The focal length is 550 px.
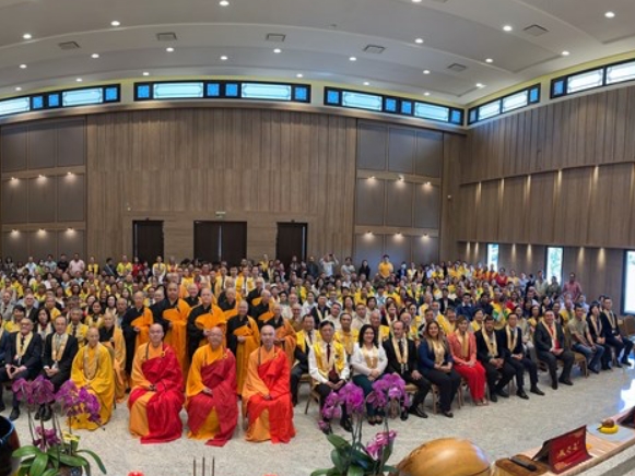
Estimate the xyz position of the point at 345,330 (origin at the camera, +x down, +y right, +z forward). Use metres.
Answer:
(1.26, 0.35, 7.50)

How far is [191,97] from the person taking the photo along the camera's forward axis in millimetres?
18589

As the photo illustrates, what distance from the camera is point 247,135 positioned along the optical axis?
19071mm

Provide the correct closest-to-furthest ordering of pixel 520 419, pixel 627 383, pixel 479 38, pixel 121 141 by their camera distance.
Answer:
1. pixel 520 419
2. pixel 627 383
3. pixel 479 38
4. pixel 121 141

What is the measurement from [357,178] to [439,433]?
566 inches

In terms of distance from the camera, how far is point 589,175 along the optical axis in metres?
16.4

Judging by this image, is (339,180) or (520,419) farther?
(339,180)

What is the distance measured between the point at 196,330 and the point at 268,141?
40.4ft

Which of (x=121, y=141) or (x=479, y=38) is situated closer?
(x=479, y=38)

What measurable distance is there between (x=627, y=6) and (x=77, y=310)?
12159mm

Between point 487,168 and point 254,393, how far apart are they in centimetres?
1616

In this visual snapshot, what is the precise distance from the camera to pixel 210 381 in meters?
6.30

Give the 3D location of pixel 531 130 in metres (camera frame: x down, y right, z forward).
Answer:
(-3.33, 6.52, 18.39)

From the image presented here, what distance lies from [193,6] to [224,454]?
9.90 meters

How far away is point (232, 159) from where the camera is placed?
18990 millimetres

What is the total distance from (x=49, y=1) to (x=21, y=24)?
1793 millimetres

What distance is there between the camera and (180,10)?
479 inches

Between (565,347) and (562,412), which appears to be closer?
(562,412)

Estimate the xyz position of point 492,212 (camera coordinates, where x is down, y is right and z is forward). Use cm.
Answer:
(-85, 591, 2015)

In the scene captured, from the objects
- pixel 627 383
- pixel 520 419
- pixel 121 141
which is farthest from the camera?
pixel 121 141

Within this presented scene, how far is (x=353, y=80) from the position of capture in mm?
19015

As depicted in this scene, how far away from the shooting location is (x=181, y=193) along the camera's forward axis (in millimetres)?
18784

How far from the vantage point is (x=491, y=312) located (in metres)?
10.8
